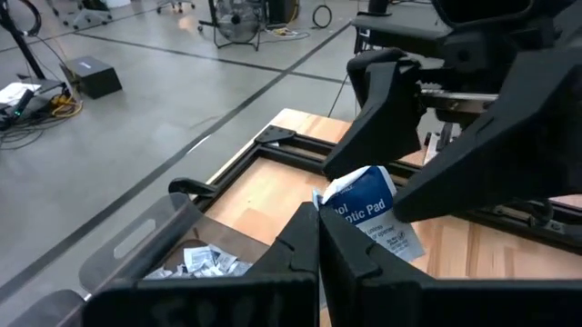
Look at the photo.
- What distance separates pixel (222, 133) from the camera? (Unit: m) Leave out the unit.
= 2.282
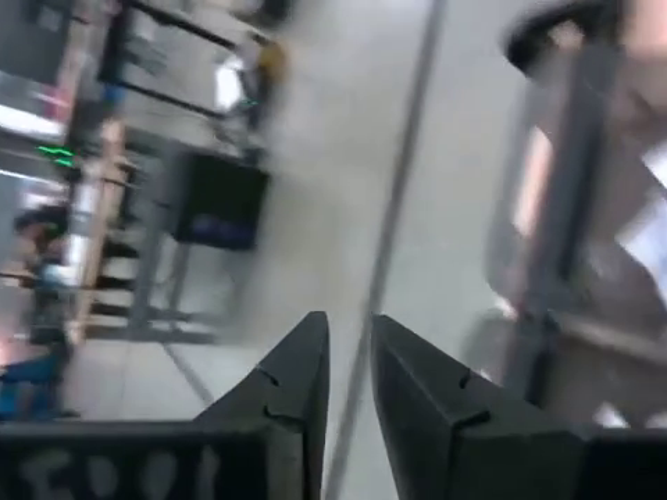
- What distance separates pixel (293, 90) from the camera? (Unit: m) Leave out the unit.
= 2.679
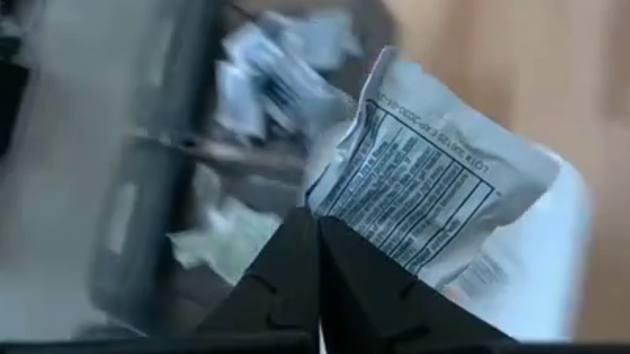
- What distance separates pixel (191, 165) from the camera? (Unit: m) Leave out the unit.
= 0.457
